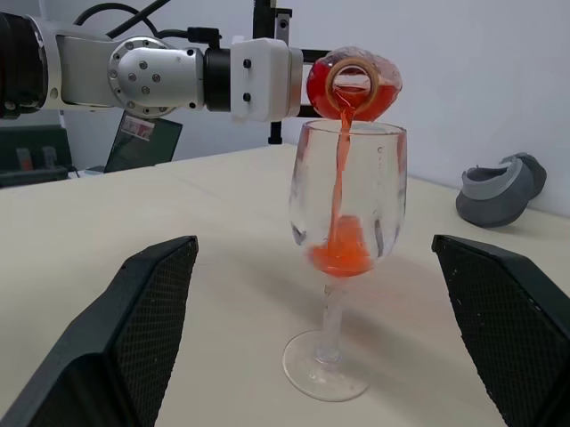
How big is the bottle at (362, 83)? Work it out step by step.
Actual span: about 6.3 cm
Edges: (306, 81), (401, 86)
Apparent span = sqrt((401 - 306)^2 + (86 - 81)^2) = 95 px
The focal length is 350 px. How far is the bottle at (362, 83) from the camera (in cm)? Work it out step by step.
Distance = focal length * actual span / apparent span = 350 * 6.3 / 95 = 23.2 cm
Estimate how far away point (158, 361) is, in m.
0.073
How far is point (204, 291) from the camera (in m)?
0.337
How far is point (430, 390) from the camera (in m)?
0.245
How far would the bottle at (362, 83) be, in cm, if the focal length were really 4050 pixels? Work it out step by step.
Distance = focal length * actual span / apparent span = 4050 * 6.3 / 95 = 268.6 cm
